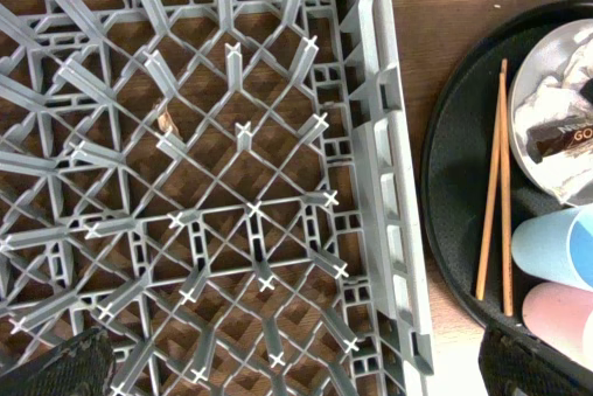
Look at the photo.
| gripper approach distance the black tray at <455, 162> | 28.7 cm |
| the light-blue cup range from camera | 34.0 cm |
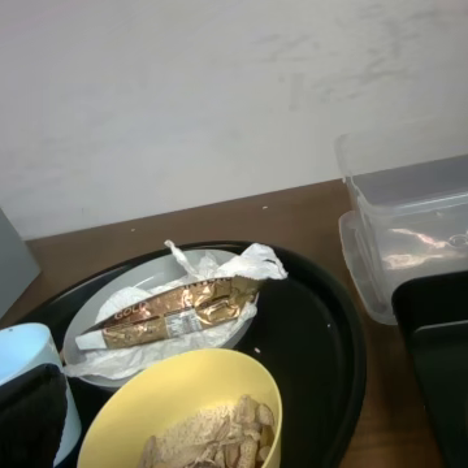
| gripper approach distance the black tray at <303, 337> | 20.6 cm |
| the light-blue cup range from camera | 29.1 cm |
